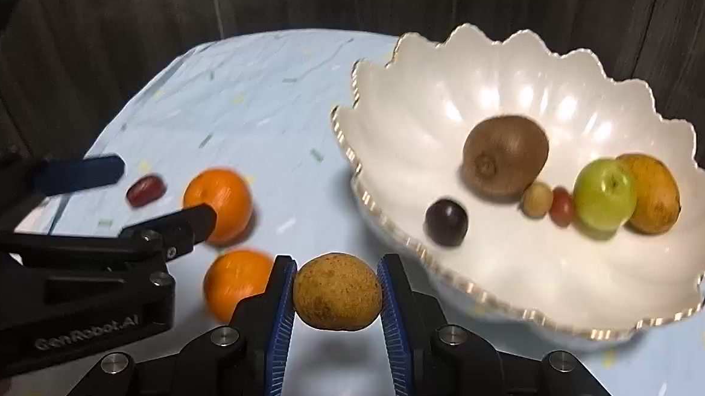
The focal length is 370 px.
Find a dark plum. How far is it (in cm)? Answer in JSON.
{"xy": [447, 222], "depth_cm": 20.4}
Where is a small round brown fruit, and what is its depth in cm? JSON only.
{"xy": [338, 291], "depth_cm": 9.9}
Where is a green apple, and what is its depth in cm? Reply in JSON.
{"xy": [605, 196], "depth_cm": 18.9}
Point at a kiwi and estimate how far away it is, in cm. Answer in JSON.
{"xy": [506, 154], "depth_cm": 21.4}
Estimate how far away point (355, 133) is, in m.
0.224
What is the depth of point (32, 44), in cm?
40.0
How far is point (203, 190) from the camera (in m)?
0.218
